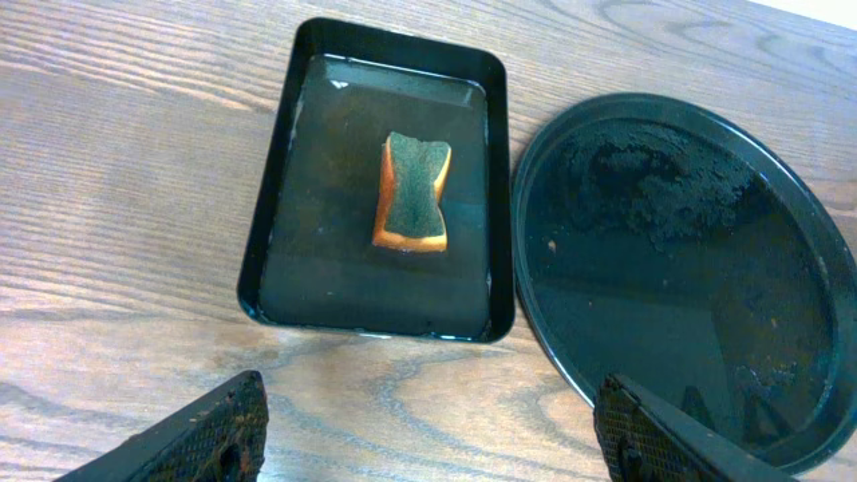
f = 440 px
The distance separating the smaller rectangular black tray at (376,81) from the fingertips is 0.360 meters.
